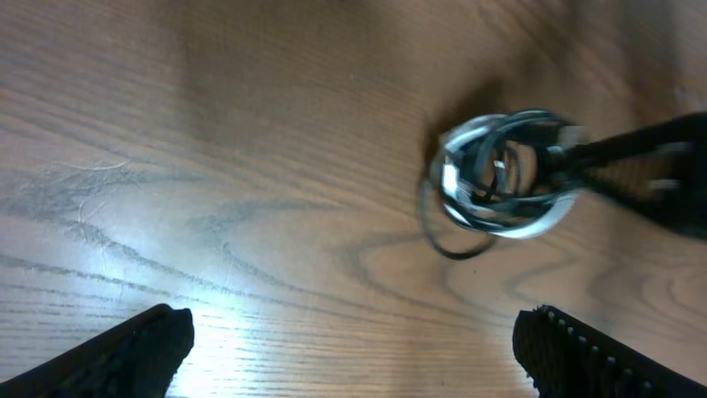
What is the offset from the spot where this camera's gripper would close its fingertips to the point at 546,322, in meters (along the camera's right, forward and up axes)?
(0.049, -0.006, 0.003)

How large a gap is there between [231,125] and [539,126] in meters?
0.230

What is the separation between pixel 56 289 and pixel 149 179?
88 mm

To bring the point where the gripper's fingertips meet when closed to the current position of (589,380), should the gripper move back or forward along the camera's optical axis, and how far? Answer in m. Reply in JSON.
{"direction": "back", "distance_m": 0.021}

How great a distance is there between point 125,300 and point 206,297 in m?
0.050

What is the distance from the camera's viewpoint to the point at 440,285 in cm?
34.3

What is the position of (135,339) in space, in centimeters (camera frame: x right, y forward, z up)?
(-4.8, 7.8, -3.1)

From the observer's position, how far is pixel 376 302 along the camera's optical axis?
318 mm

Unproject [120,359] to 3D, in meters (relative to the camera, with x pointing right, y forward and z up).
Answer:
(-0.049, 0.074, -0.033)

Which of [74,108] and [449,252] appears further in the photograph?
[449,252]

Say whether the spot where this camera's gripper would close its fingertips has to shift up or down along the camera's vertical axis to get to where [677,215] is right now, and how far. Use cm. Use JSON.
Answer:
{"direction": "up", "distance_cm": 2.6}

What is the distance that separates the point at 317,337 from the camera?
0.990 ft

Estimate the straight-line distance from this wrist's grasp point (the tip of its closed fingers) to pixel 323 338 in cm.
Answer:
22.6

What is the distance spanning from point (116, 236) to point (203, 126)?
0.090 meters

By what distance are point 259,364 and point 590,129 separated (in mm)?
403

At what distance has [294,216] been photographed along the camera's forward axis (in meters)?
0.273

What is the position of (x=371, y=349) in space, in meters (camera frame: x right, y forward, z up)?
(0.014, 0.326, -0.137)

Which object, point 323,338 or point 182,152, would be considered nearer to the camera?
point 182,152

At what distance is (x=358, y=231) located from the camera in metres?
0.298

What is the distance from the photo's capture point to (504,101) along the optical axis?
33.1 cm

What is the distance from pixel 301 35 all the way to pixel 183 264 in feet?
0.589

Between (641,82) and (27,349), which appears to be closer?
(27,349)

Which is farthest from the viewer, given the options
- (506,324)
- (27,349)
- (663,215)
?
(506,324)

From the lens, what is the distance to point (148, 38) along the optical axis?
21.6 centimetres

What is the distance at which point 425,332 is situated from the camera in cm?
34.7

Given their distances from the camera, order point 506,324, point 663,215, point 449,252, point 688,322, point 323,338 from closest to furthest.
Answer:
point 663,215 → point 323,338 → point 449,252 → point 506,324 → point 688,322

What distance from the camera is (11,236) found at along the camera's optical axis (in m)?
0.208
